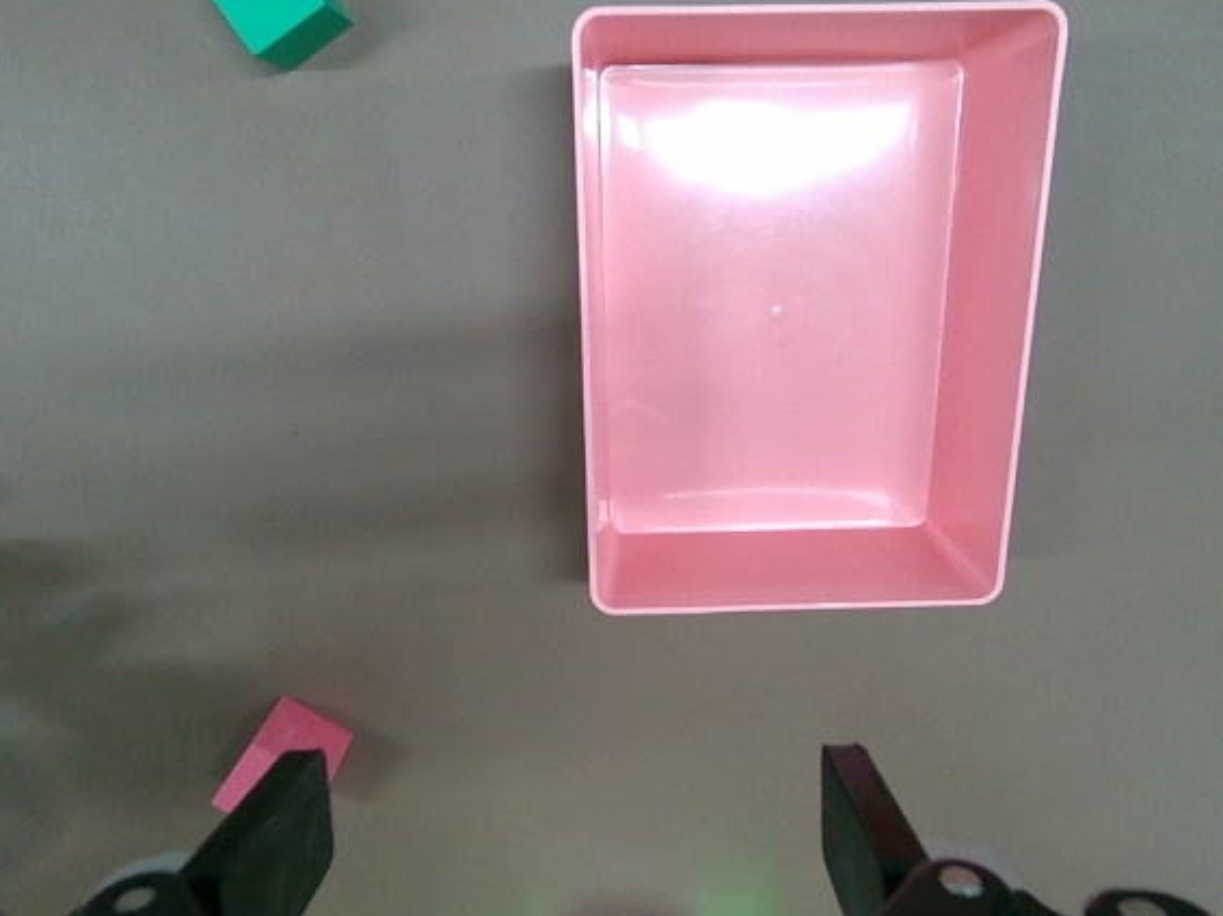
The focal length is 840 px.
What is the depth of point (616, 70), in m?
0.49
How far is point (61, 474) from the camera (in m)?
0.56
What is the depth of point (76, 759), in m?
0.63
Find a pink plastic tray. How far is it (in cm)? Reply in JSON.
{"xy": [815, 180], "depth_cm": 51.4}
